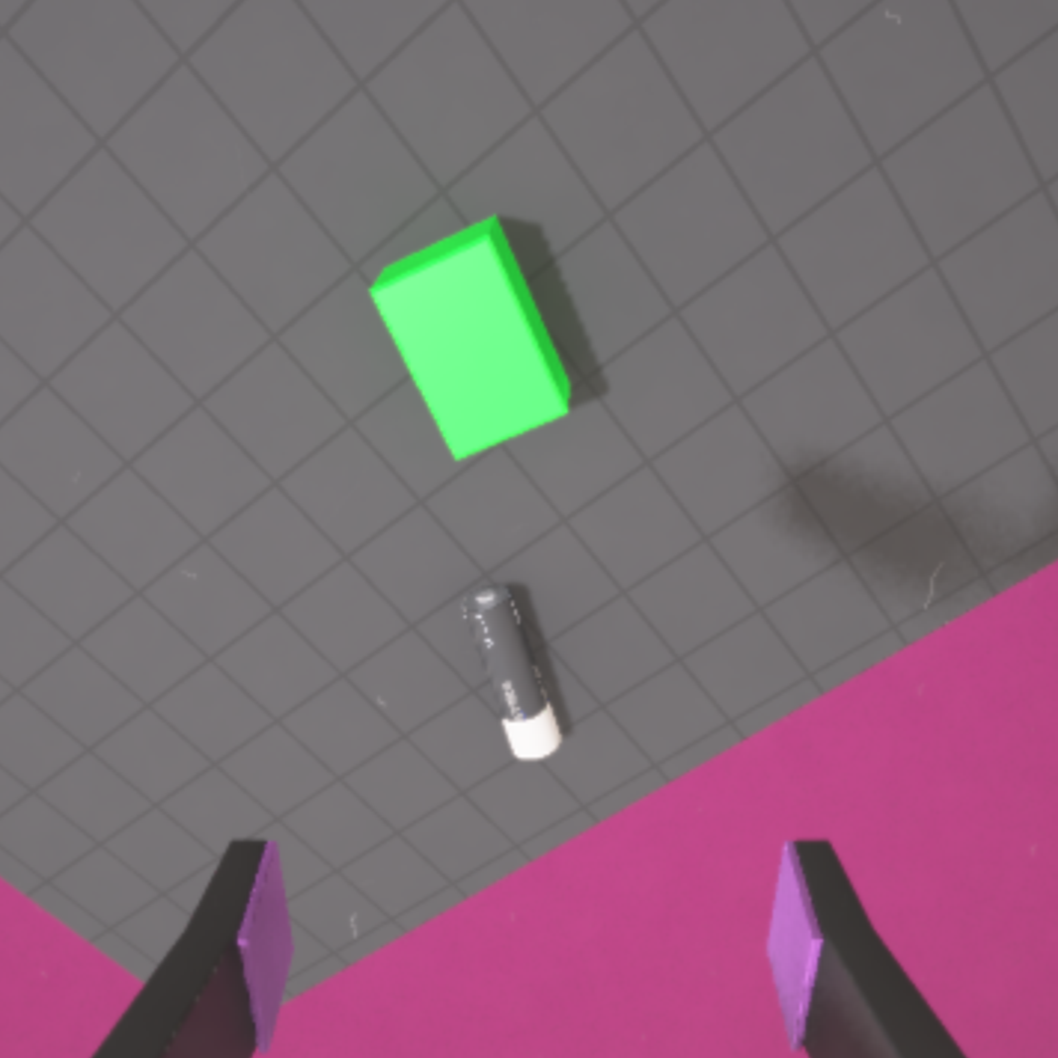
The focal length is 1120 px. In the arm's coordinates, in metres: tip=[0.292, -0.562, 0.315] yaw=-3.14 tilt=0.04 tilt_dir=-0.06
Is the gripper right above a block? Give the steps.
Block: at (474, 337)
Spot straight below the gripper: (559, 393)
Gap right in the image: about -0.024 m
Gap up in the image: about 0.026 m
Image right, in the arm's axes = (cos(yaw), sin(yaw)) = (cos(-3.14), sin(-3.14)) = (-1.000, -0.002)
Image up, in the arm's axes = (-sin(yaw), cos(yaw)) = (0.002, -1.000)
Move = gap right * image right + gap up * image up = -0.024 * (-1.000, -0.002) + 0.026 * (0.002, -1.000) = (0.024, -0.026) m
Goal = tip + move = (0.292, -0.562) + (0.024, -0.026) = (0.316, -0.588) m
Distance to move = sqrt(0.024^2 + (-0.026)^2) = 0.035 m
Lined up (within 0.02 m)? 0.035 >= 0.02, so no
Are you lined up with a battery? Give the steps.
Battery: at (512, 670)
Spot straight below the gripper: (559, 393)
Gap right in the image: about -0.014 m
Gap up in the image: about -0.093 m
Image right, in the arm's axes = (cos(yaw), sin(yaw)) = (cos(-3.14), sin(-3.14)) = (-1.000, -0.002)
Image up, in the arm's axes = (-sin(yaw), cos(yaw)) = (0.002, -1.000)
Move = gap right * image right + gap up * image up = -0.014 * (-1.000, -0.002) + (-0.093) * (0.002, -1.000) = (0.014, 0.093) m
Goal = tip + move = (0.292, -0.562) + (0.014, 0.093) = (0.306, -0.469) m
Distance to move = sqrt(0.014^2 + 0.093^2) = 0.094 m
Lined up (within 0.02 m)? 0.094 >= 0.02, so no
